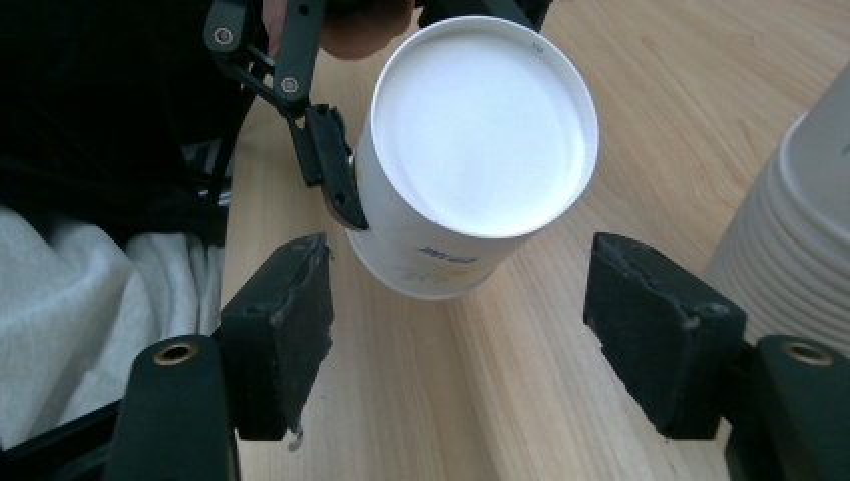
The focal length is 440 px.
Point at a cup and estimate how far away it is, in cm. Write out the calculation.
Pixel: (480, 145)
Endpoints: (381, 77), (535, 231)
Size in the image = sqrt((535 - 381)^2 + (231 - 77)^2) = 218 px
Physical size: about 5.7 cm
Distance from the camera = focal length * physical size / size in the image = 440 * 5.7 / 218 = 11.5 cm
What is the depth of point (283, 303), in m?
0.070
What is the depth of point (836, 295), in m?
0.122
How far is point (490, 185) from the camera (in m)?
0.117
